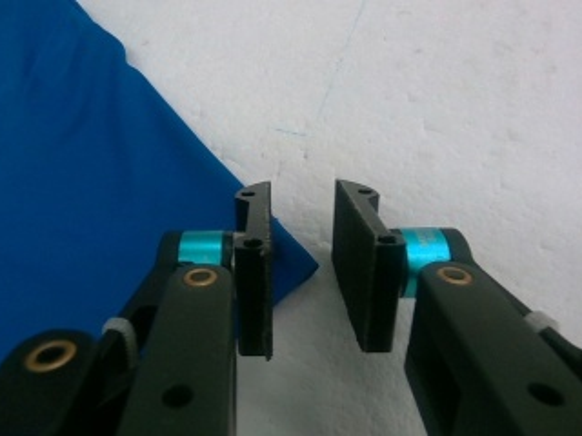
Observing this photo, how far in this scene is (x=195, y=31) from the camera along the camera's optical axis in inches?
6.19

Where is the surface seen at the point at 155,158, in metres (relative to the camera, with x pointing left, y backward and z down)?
(0.044, -0.127, -0.019)

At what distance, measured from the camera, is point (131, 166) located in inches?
5.01

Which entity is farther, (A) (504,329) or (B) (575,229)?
(B) (575,229)

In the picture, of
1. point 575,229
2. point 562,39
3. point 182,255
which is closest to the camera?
point 182,255

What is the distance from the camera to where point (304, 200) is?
0.119m

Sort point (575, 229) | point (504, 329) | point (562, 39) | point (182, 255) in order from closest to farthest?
point (504, 329)
point (182, 255)
point (575, 229)
point (562, 39)

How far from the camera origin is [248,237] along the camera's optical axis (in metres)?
0.075

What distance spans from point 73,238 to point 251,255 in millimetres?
76

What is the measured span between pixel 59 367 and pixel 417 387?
0.195 feet

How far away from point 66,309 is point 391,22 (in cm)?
14.6

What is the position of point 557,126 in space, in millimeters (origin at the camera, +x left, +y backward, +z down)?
(-78, -121, -27)

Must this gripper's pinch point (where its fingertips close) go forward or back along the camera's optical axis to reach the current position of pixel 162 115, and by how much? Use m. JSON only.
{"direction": "forward", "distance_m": 0.021}

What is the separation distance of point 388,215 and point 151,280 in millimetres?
69

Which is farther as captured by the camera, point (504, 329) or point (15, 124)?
point (15, 124)

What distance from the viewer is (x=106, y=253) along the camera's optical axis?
11.5 cm

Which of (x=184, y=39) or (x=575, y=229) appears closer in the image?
(x=575, y=229)

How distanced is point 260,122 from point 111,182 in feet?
0.175

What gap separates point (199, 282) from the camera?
0.068 m

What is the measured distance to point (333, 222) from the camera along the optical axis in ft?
0.379

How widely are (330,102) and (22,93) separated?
0.117 meters

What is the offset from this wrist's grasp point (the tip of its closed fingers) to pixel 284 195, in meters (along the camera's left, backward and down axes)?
(0.003, -0.008, -0.013)

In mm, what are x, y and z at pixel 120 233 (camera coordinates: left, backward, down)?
(52, -118, 5)

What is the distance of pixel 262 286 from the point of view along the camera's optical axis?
75 mm

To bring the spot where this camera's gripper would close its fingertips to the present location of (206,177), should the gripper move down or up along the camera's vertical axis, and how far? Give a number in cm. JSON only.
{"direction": "up", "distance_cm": 1.9}

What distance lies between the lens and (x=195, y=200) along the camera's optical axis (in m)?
0.119

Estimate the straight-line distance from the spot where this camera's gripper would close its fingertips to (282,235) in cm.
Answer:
0.4
